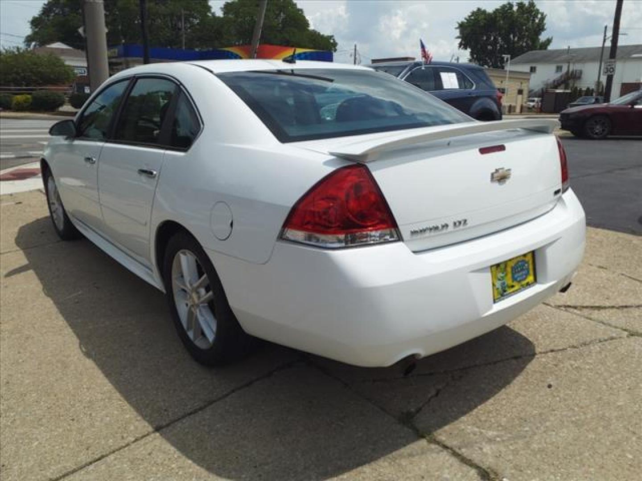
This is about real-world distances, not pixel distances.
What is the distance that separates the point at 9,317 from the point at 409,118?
2.89m

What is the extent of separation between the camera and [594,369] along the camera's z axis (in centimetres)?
281

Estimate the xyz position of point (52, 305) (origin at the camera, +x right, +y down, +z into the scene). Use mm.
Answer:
(-1850, 450, 3869)

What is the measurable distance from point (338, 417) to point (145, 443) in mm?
830

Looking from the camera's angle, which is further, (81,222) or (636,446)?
(81,222)

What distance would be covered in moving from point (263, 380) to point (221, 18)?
8072 centimetres

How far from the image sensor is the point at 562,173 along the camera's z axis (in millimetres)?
2893

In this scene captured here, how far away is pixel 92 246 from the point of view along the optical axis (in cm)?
519

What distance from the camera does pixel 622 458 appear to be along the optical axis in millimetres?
2160

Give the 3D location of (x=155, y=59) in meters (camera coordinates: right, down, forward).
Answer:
(-11.88, -13.03, 40.28)

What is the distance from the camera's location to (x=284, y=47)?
36.7 meters

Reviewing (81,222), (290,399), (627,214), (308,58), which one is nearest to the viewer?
(290,399)

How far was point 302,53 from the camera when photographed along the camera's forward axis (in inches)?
1334

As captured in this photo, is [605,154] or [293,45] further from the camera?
[293,45]

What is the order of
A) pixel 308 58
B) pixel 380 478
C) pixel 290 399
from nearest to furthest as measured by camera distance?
pixel 380 478 → pixel 290 399 → pixel 308 58

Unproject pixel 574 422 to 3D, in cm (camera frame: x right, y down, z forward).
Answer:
(108, 78, 239)

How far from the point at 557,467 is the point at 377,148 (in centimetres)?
138

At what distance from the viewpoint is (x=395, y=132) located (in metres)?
2.73

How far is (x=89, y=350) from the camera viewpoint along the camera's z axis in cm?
321

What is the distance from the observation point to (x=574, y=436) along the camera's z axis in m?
2.30

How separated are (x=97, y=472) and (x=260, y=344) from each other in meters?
0.91

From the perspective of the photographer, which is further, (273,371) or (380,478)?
(273,371)

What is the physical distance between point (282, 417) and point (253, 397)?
0.74ft
